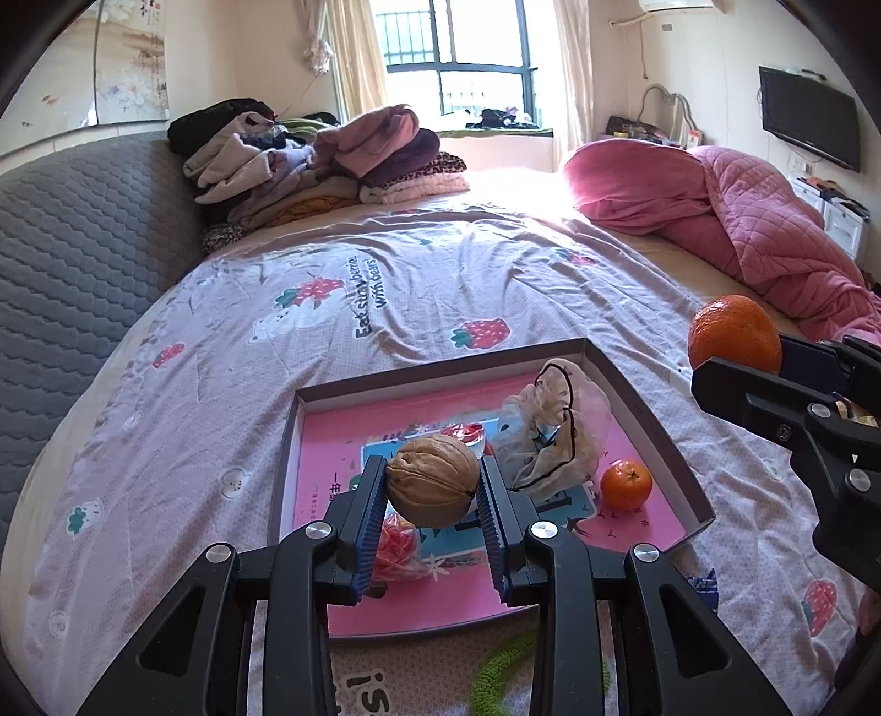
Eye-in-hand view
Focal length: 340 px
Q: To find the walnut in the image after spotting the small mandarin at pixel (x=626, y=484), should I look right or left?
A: left
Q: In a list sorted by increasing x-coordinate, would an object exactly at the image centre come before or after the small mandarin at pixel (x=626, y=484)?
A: before
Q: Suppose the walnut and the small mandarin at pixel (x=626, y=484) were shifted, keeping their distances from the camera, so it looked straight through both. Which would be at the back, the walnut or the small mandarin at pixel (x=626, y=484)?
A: the small mandarin
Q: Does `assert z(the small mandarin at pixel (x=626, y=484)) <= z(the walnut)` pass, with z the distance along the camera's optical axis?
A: no
